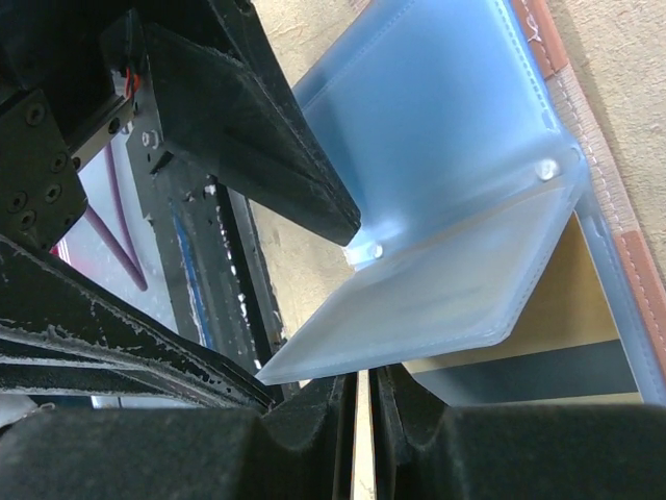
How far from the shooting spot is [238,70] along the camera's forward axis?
0.124m

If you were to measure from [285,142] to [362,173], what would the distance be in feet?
0.120

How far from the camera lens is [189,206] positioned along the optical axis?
12.31 inches

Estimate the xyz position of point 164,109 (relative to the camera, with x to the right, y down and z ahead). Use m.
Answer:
(-0.053, -0.044, 0.147)

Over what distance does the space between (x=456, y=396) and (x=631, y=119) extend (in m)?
0.101

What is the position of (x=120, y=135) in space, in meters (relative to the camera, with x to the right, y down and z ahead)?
(-0.182, -0.098, 0.402)

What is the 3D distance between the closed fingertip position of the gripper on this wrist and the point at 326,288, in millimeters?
70

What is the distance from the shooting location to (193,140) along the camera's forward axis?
15.4 cm

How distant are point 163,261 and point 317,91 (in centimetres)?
24.2

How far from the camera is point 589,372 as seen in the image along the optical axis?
11.7 cm

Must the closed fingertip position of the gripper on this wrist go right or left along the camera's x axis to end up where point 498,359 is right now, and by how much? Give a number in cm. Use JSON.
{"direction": "right", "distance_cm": 4.3}

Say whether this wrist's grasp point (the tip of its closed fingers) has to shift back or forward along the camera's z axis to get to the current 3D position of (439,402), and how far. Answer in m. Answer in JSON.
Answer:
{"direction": "back", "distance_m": 0.055}

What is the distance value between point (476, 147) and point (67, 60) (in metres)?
0.110

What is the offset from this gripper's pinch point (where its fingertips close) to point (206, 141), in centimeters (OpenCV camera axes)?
(-5.1, -7.3, 0.6)

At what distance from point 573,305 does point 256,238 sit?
6.96 inches

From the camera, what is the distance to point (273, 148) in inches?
5.60

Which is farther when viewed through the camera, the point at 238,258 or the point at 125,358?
the point at 238,258

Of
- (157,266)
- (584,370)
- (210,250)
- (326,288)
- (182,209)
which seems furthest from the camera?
(157,266)

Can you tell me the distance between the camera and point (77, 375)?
11.7cm

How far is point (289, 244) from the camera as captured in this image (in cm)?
23.0

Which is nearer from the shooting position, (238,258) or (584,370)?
(584,370)

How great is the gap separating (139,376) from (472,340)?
79 mm

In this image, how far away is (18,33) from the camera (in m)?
0.101

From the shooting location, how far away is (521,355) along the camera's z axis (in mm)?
131

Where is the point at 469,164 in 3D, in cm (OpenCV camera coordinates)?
(4.1, -2.6, 13.3)

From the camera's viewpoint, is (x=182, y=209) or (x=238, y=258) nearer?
(x=238, y=258)

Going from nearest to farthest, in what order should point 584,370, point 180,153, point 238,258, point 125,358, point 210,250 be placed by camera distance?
point 125,358 → point 584,370 → point 180,153 → point 238,258 → point 210,250
